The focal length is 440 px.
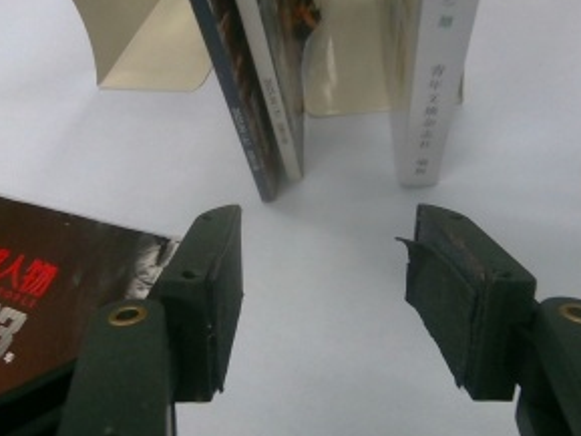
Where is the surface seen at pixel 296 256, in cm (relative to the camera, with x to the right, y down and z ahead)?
(0.3, 1.8, 20.3)

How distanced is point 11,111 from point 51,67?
0.158 feet

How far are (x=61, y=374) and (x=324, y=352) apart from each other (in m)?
0.127

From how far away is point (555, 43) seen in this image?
0.764 ft

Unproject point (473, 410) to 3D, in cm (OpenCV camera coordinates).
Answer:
(6.5, 6.9, 15.6)

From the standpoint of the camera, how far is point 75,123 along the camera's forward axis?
0.967ft

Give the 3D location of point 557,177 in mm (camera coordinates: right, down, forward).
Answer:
(119, -18, 193)

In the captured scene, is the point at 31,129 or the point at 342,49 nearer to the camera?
the point at 342,49

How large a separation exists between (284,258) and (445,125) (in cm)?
9.0

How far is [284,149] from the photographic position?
20.3 cm

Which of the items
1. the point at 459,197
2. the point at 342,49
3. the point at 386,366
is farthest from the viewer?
the point at 342,49

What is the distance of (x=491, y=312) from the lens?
0.070 m

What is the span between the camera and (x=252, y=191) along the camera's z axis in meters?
0.228

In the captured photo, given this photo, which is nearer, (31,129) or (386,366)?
(386,366)

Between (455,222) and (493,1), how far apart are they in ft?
0.776

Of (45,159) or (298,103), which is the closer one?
(298,103)

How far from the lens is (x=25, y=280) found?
228 millimetres

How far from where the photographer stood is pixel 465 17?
13.3 centimetres

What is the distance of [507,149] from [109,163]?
0.221 m

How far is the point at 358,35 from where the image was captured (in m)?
0.272

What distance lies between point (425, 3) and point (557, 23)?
0.161 m

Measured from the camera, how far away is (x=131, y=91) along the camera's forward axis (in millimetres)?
299

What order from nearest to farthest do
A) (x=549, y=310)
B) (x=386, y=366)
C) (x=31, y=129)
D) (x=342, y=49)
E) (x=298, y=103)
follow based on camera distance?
(x=549, y=310), (x=386, y=366), (x=298, y=103), (x=342, y=49), (x=31, y=129)
